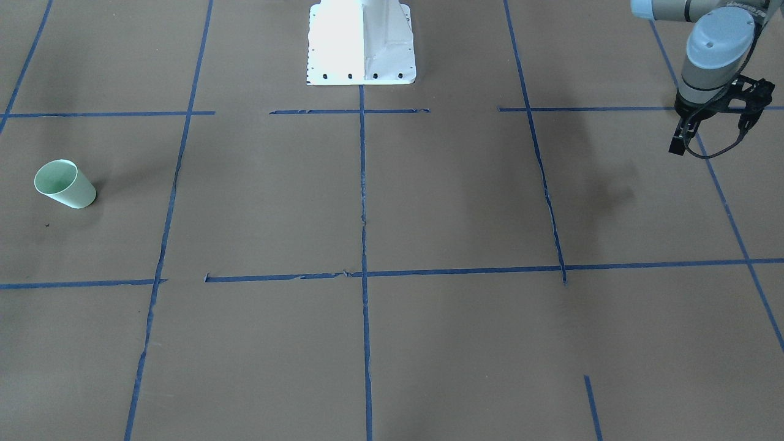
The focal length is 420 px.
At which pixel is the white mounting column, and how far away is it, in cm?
(351, 42), 100.4 cm
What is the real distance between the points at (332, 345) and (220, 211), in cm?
36.6
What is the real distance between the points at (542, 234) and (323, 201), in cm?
46.5
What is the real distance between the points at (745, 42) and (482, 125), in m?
0.49
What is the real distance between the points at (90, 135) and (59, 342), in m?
0.45
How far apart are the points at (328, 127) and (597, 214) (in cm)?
62.6
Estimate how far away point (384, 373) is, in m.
0.76
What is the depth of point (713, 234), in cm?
90.4
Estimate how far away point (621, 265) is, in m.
0.87
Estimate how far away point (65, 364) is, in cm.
74.7
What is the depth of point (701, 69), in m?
0.66
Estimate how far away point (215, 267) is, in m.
0.82
